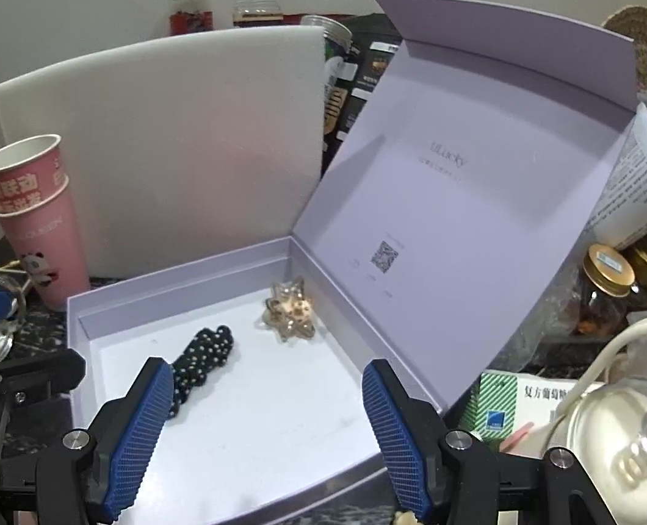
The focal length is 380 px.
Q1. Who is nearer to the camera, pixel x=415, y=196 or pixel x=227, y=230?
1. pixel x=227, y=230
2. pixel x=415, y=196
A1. 2

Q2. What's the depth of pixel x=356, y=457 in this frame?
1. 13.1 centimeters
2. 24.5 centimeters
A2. 2

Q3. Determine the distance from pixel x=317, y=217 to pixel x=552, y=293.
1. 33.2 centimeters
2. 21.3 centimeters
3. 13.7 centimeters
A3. 2

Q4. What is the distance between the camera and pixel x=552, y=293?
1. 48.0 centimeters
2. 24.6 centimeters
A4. 2

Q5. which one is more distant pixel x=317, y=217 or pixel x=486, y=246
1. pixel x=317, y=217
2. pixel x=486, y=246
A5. 1

